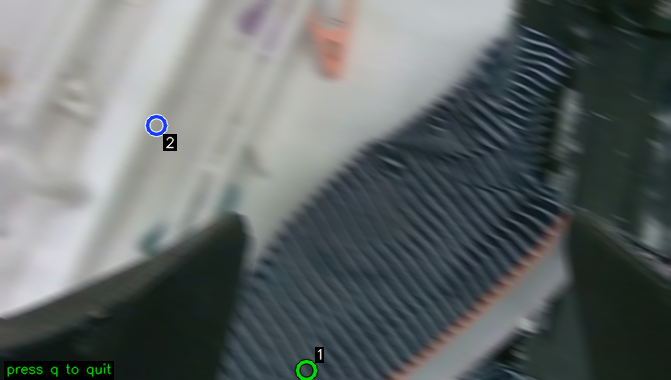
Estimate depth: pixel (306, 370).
~0.282 m
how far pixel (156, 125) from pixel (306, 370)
~0.170 m
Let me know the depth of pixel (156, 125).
~0.345 m
